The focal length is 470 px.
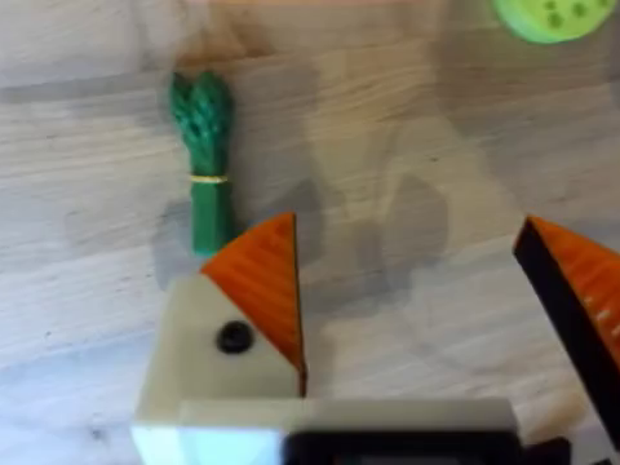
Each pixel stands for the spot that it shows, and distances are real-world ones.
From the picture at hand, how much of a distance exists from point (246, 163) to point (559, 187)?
0.226m

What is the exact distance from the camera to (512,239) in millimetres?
334

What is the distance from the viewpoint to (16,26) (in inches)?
9.27

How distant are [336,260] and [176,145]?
0.119 meters

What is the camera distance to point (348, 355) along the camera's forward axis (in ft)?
1.005

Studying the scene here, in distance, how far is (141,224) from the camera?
261 millimetres

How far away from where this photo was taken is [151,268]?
26.5 centimetres

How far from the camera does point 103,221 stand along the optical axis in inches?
10.04

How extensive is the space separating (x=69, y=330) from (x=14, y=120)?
0.114m

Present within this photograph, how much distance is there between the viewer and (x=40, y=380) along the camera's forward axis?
254mm

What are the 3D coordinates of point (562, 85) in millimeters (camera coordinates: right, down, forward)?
(177, -103, 336)

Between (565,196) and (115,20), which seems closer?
(115,20)

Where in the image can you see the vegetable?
[202,175]

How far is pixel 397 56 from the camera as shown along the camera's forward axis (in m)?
0.298

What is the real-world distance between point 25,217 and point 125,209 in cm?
5.0

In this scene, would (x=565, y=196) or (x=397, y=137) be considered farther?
(x=565, y=196)

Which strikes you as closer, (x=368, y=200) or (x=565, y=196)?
(x=368, y=200)

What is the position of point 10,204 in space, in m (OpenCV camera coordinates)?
(-0.156, -0.014, 0.241)
